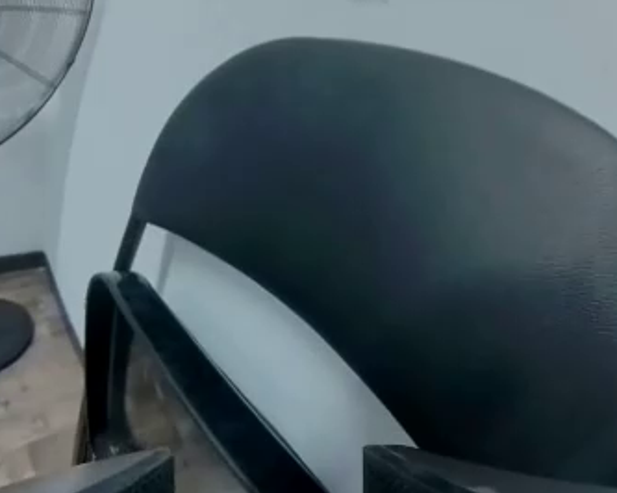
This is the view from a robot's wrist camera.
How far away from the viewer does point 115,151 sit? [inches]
17.3
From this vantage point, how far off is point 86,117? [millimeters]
549
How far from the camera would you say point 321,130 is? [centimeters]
17.0
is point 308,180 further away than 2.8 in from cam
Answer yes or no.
Yes
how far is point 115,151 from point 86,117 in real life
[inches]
10.1
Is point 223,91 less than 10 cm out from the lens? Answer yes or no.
No
